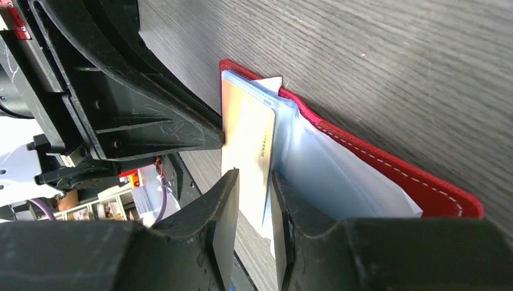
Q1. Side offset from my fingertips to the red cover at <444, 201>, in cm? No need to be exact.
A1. right: 6 centimetres

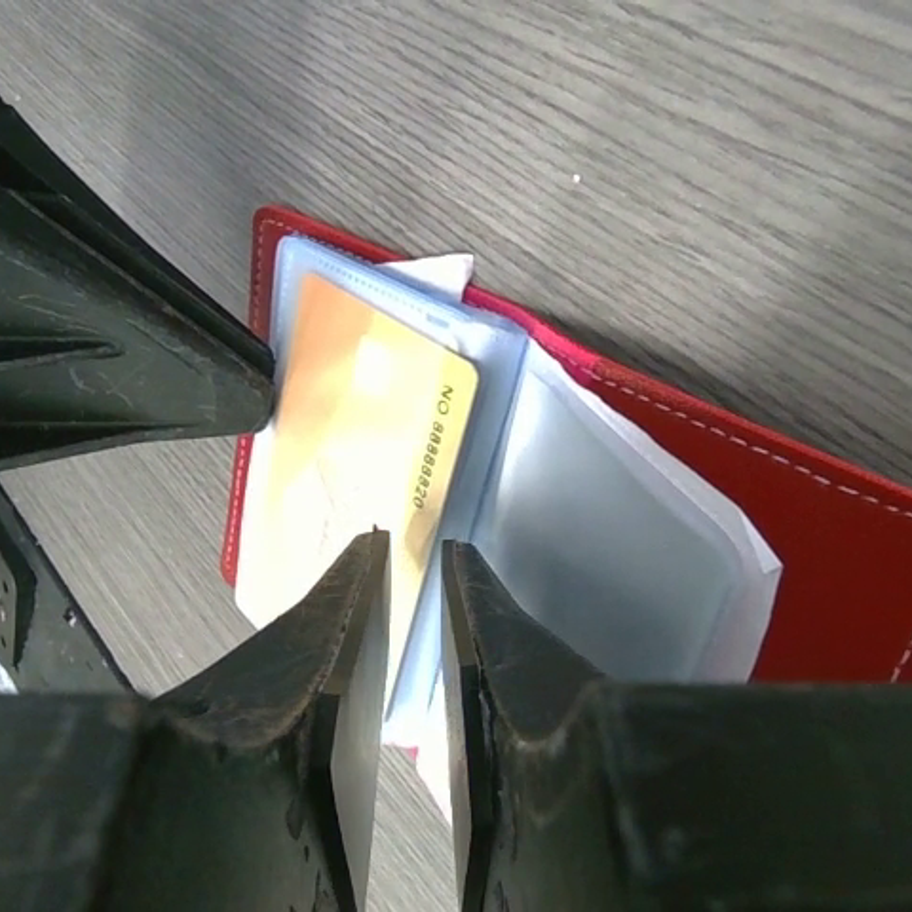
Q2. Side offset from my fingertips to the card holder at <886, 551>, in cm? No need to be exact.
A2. right: 6 centimetres

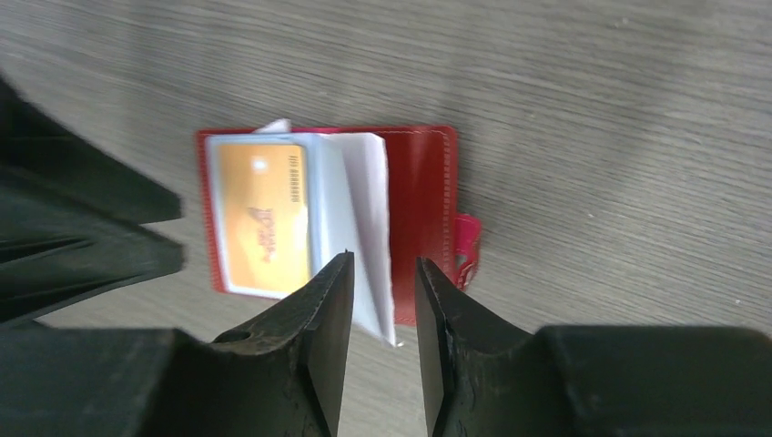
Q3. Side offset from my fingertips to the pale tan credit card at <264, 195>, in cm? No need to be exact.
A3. left: 7 centimetres

